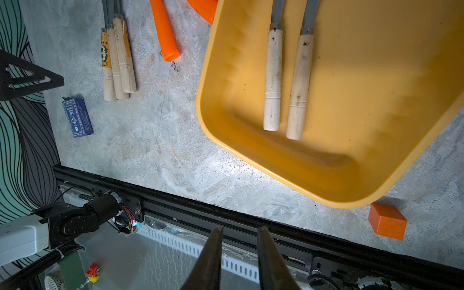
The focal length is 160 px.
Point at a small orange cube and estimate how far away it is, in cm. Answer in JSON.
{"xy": [387, 220], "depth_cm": 21.6}
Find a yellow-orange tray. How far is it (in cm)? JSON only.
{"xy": [351, 100], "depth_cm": 22.2}
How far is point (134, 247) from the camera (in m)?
0.492
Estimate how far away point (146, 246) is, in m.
0.467
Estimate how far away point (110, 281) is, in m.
0.598
